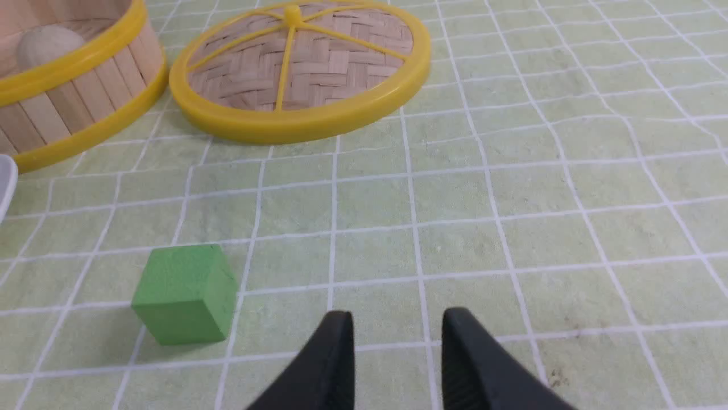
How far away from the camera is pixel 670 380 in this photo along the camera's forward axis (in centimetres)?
21.9

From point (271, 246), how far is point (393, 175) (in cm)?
9.2

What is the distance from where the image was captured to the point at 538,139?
0.348 metres

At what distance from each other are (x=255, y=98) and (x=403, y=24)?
15.8 cm

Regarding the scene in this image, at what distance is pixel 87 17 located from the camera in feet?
1.671

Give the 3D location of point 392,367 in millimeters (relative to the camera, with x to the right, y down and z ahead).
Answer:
(8, 70, 236)

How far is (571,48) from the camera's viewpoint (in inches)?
17.17

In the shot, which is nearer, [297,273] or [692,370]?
[692,370]

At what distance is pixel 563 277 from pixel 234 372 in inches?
6.64

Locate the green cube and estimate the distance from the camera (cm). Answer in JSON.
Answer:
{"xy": [185, 293], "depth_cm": 23.5}

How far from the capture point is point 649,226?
28.3 cm

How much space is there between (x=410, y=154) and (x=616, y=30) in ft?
0.802

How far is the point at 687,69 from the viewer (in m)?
0.394

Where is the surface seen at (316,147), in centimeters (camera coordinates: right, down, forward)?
(-4.2, -4.8, 36.7)

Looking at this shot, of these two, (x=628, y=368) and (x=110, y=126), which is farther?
(x=110, y=126)

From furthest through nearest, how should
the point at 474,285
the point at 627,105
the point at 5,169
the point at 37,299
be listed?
the point at 627,105 → the point at 5,169 → the point at 37,299 → the point at 474,285

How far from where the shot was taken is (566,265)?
269 mm

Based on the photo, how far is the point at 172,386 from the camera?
0.791 ft
